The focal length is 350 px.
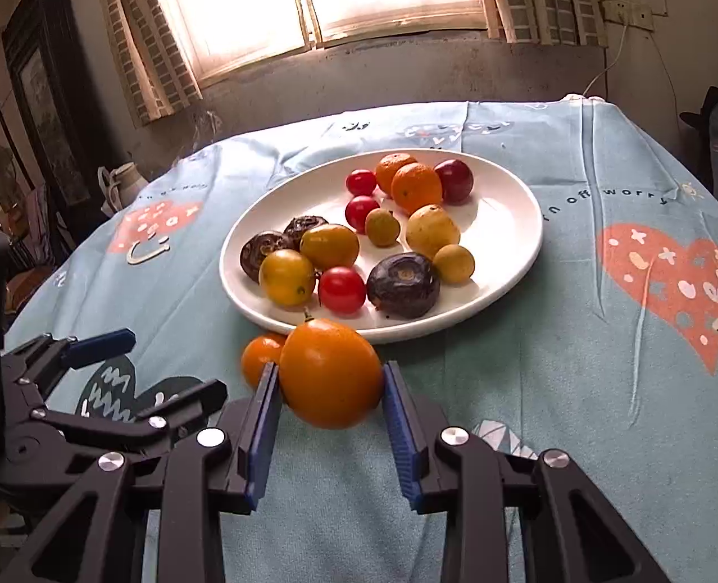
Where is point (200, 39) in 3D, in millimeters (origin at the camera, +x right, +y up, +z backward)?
(-605, 995, -983)

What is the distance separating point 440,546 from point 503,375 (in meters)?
0.093

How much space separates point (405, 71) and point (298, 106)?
1.275 ft

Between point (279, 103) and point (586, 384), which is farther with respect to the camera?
point (279, 103)

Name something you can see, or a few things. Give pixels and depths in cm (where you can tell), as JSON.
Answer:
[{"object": "white plate", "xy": [518, 255]}, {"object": "orange fruit", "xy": [332, 372], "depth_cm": 10.6}]

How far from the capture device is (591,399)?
14.0cm

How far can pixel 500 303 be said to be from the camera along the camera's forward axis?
0.670ft

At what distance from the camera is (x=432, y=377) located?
18.2 centimetres

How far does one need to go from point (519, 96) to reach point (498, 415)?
41.56 inches

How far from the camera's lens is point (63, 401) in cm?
21.0

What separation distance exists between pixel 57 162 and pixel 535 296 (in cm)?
201.0

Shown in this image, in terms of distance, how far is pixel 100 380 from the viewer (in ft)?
0.738

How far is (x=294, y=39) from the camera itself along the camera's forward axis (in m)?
0.884

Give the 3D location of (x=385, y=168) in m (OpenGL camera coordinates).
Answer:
(0.026, 0.115, -0.310)

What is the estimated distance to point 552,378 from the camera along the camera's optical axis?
0.157 metres

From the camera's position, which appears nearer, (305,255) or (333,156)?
(305,255)

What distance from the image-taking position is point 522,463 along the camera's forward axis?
74mm

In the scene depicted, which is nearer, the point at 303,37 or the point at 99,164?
the point at 303,37
